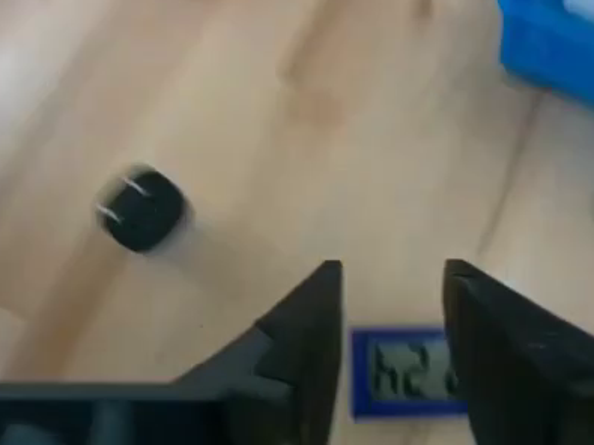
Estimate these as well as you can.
> I'm about to grab the black adapter. How wide is it (meters)? Answer in a sentence.
I'd estimate 0.03 meters.
> How far is it from the black adapter seen at (143, 208) over to the blue timer seen at (411, 372) (meters)? Tell me briefly.
Around 0.12 meters, point to point.
> What depth does the camera see the blue timer at (meters)? Tell me briefly.
Depth: 0.20 meters.
